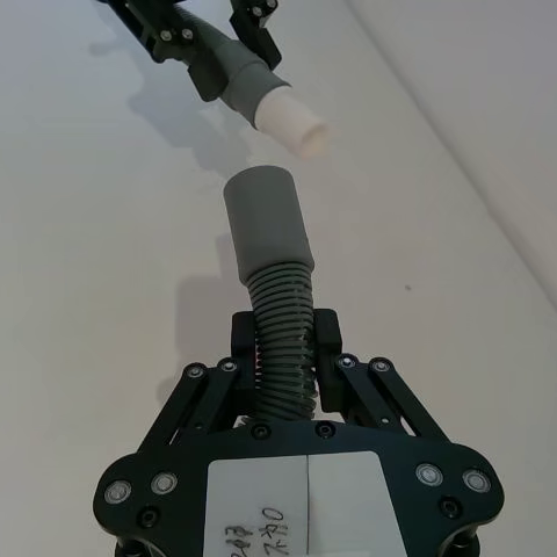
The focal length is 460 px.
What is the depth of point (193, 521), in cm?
9.7
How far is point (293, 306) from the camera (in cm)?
16.6
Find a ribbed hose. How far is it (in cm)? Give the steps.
Location: (279, 287)
Opposite edges: (256, 342), (311, 340)
Size in pixels = √((311 - 256)² + (342 - 340)²) = 55 px
True size ≈ 2.0 cm
Depth = focal length · true size / size in pixels = 460 · 2.0 / 55 = 16.7 cm
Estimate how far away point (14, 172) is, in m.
0.33
